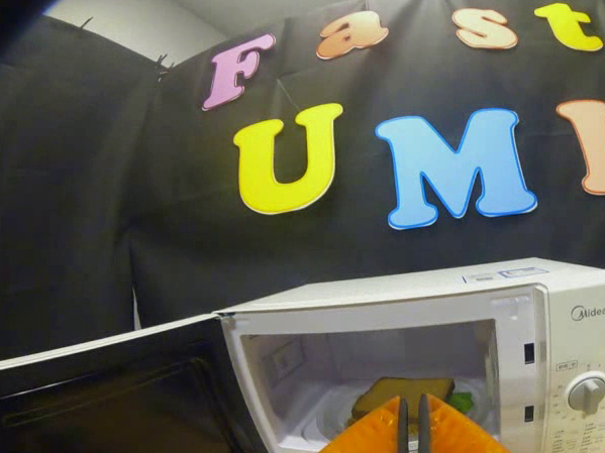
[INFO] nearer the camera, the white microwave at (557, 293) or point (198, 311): white microwave at (557, 293)
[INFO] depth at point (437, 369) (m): 0.427
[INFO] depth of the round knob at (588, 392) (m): 0.157
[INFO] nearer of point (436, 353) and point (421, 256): point (436, 353)
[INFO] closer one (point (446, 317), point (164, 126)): point (446, 317)
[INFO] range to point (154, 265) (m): 1.011
